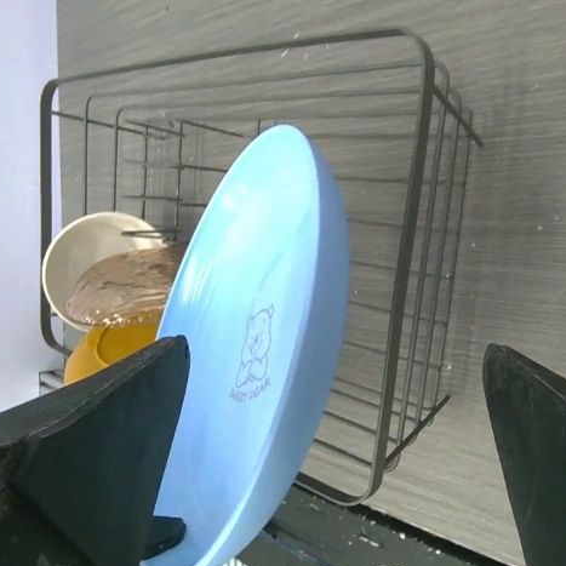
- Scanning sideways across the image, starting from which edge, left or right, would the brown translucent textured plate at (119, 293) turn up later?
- Right.
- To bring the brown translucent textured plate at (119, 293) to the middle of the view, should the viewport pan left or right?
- Left.
